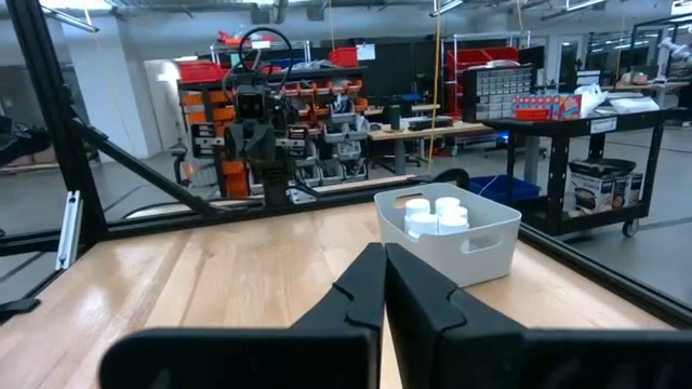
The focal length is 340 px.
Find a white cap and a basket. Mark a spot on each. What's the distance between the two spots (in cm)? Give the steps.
White cap: at (446, 201), depth ≈ 54.5 cm
Basket: at (477, 264), depth ≈ 45.6 cm
Gap in the image plane ≈ 8.4 cm
Depth gap = 54.5 − 45.6 = 8.9 cm
Distance = √(gap in the image plane² + depth gap²) = √(8.4² + 8.9²) = 12.2 cm
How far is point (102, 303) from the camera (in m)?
0.471
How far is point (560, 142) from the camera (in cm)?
216.5
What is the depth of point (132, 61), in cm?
461.4
